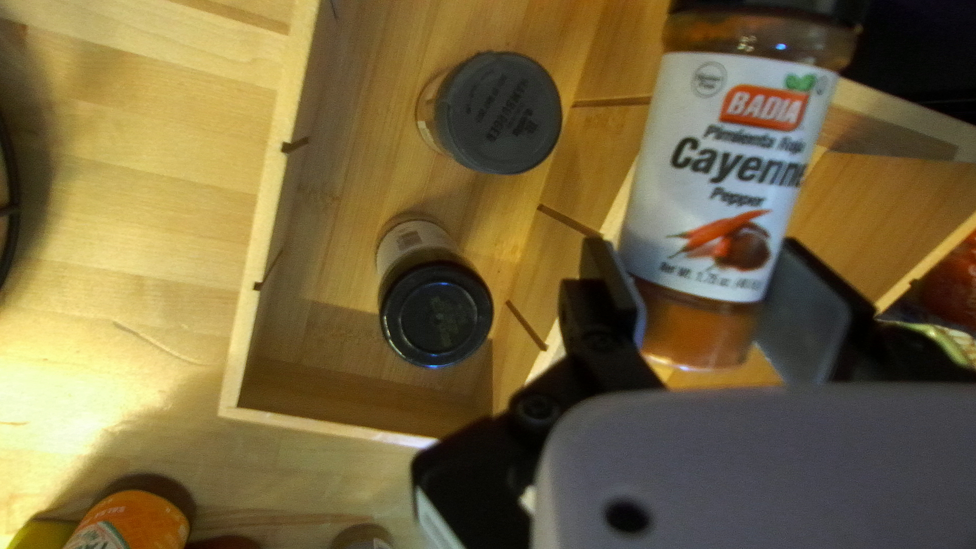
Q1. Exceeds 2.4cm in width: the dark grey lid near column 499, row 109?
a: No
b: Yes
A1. b

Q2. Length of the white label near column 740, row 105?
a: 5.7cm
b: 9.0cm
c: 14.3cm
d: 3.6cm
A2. a

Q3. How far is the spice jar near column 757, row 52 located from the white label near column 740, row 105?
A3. 1.2cm

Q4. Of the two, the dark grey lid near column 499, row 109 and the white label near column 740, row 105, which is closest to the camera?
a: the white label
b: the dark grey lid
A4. a

